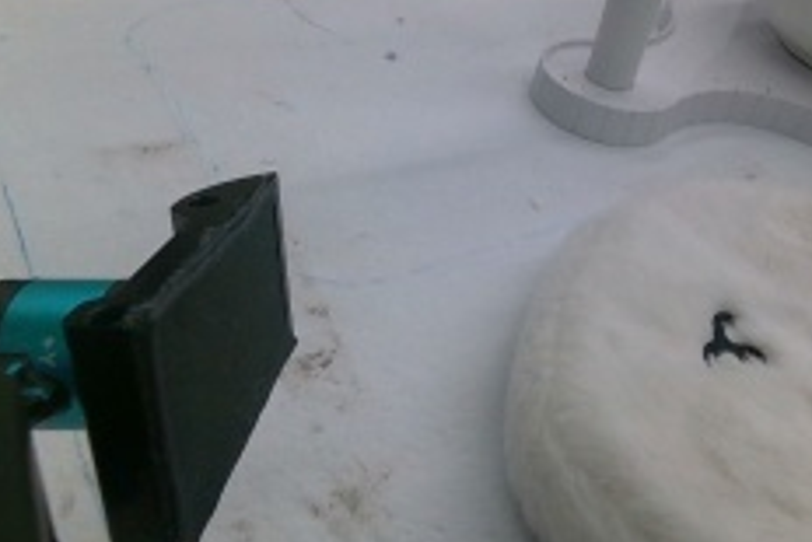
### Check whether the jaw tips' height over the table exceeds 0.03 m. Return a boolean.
true

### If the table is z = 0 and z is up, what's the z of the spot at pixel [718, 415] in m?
0.023 m

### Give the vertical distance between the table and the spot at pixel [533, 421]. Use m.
0.018 m

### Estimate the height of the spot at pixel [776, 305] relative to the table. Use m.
0.020 m

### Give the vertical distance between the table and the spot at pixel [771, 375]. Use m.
0.022 m

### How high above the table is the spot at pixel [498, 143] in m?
0.000 m

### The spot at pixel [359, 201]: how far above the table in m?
0.000 m

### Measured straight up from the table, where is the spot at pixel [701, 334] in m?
0.021 m

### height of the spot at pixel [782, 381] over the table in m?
0.022 m

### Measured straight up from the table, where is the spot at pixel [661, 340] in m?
0.022 m

